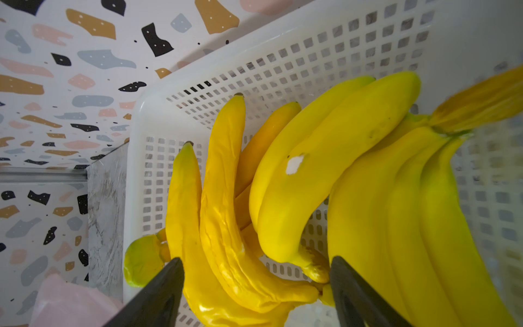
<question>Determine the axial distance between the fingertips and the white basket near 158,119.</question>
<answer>Approximately 17.0 centimetres</answer>
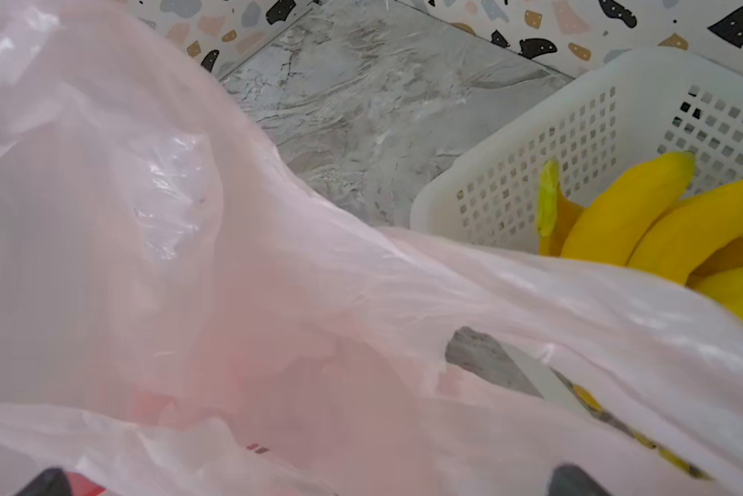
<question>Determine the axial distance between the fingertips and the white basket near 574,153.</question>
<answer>Approximately 34.1 centimetres</answer>
